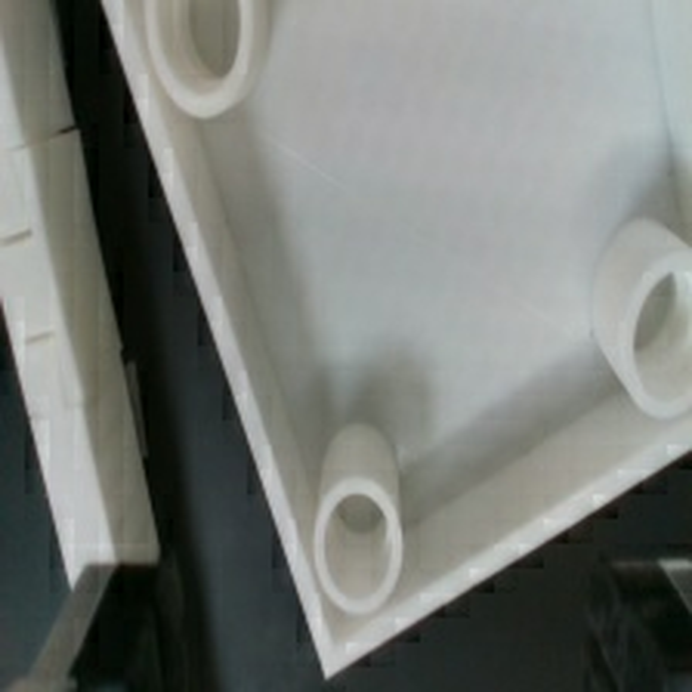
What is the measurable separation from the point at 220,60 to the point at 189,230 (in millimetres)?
39

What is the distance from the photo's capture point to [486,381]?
0.193 m

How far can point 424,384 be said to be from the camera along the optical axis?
0.194 m

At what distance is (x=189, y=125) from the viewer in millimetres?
171

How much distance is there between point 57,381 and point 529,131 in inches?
6.89

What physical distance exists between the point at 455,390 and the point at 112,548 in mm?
137

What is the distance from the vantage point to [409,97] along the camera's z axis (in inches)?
6.87

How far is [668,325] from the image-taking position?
0.181 metres

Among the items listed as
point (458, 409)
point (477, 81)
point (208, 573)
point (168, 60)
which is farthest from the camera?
point (208, 573)

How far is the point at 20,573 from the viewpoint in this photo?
22.2 centimetres

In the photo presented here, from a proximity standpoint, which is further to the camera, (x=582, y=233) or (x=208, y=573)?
(x=208, y=573)

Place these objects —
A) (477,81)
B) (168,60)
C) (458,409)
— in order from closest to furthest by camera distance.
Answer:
(168,60) → (477,81) → (458,409)

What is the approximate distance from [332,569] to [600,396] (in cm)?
11.1

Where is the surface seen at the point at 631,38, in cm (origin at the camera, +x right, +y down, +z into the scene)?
(9.6, -5.8, 16.8)

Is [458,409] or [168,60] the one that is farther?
[458,409]

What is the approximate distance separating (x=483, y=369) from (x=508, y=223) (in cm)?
3.3

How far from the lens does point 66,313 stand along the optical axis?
0.170m

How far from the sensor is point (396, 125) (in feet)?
0.578

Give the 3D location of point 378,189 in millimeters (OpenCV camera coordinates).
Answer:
(10, -31, 181)

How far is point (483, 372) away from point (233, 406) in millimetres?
101

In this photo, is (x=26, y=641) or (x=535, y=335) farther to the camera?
(x=26, y=641)

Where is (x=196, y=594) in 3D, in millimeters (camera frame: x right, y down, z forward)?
(-69, 64, 218)

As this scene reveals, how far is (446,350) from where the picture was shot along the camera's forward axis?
0.191m
